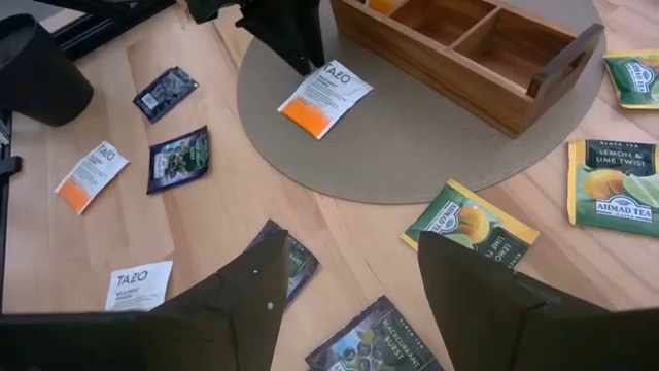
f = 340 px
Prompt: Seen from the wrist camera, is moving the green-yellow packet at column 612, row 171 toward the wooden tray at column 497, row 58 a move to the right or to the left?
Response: Left

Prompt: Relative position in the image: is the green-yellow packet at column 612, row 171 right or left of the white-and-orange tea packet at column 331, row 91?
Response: Right

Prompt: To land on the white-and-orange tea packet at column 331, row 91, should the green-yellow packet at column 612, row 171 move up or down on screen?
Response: Up

